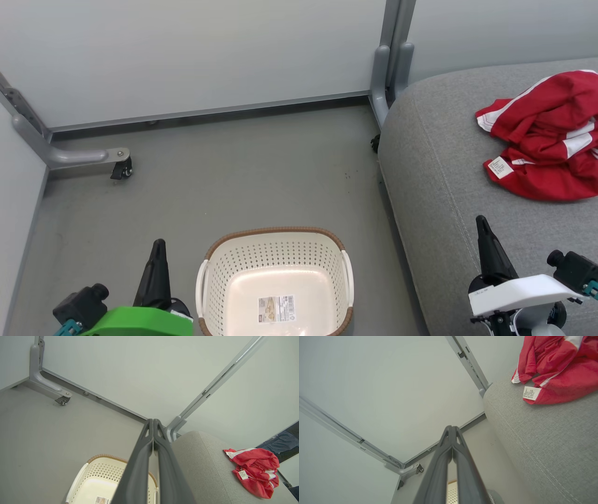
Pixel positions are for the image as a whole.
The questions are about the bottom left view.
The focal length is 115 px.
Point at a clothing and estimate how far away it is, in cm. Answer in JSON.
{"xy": [254, 471], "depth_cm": 44.0}
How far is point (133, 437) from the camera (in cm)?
79.1
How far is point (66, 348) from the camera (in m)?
0.59
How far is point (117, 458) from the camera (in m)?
0.44
